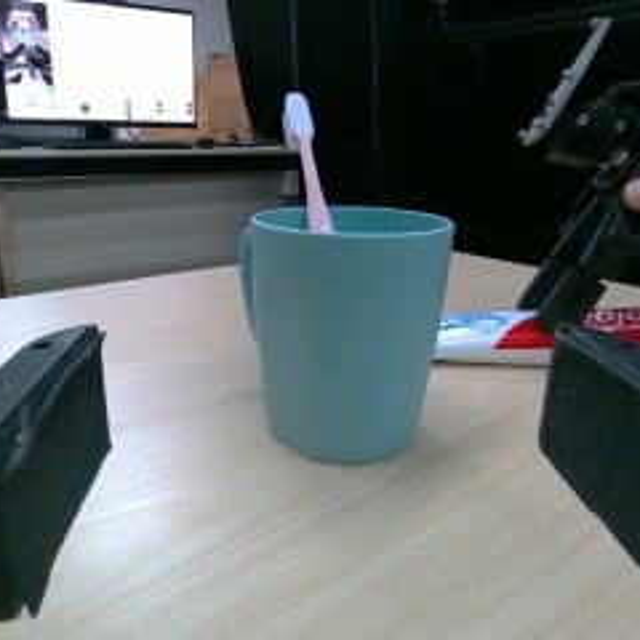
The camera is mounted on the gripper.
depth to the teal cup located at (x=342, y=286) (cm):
21.8
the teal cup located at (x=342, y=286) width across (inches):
3.0
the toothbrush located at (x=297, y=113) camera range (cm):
30.3
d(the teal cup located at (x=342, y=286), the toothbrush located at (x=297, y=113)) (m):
0.129
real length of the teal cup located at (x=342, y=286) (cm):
12.6
